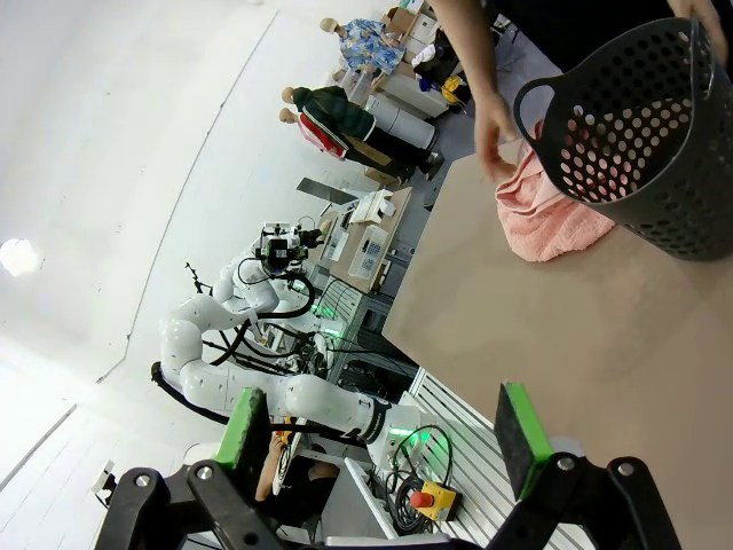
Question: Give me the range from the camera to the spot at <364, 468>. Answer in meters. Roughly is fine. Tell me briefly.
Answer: Approximately 1.3 meters.

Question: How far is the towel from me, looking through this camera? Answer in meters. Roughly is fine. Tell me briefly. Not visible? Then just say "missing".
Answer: Estimated at 0.7 meters.

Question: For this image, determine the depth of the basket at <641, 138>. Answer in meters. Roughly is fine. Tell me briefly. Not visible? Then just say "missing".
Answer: About 0.4 meters from the camera.

